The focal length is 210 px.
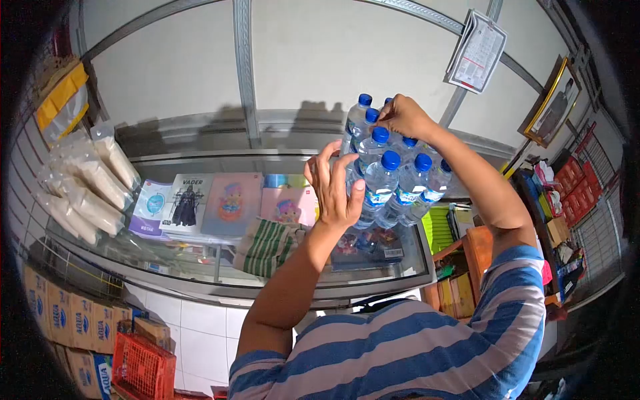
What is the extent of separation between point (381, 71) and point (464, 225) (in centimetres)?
123.8

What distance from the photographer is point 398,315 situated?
0.275 metres

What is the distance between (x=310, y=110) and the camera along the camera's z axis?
1082 millimetres

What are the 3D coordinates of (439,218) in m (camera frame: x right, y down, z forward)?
(0.949, 0.225, 1.468)

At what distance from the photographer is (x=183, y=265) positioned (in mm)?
1166

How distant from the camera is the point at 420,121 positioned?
0.996 feet

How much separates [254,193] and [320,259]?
0.332 meters

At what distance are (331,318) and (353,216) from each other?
193 mm

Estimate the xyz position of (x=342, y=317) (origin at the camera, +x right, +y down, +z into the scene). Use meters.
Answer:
(0.037, 0.226, 0.317)

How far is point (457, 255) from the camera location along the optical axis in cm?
117.3

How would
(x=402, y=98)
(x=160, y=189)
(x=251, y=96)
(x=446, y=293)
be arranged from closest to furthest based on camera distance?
(x=402, y=98), (x=160, y=189), (x=251, y=96), (x=446, y=293)

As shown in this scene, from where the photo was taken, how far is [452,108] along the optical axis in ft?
3.385

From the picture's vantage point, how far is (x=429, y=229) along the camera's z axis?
4.581 ft

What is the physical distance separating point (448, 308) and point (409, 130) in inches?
52.59

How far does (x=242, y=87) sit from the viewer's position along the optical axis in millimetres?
925

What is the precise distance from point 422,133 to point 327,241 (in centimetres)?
24.5

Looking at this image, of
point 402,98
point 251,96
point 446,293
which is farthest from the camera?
point 446,293

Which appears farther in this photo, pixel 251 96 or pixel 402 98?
pixel 251 96

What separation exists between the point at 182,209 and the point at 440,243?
1.564 m

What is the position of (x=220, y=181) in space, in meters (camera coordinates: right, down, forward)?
(-0.325, -0.032, 0.594)

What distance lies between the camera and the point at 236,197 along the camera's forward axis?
22.50 inches

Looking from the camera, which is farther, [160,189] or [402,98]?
[160,189]

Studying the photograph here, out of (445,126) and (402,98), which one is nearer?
(402,98)
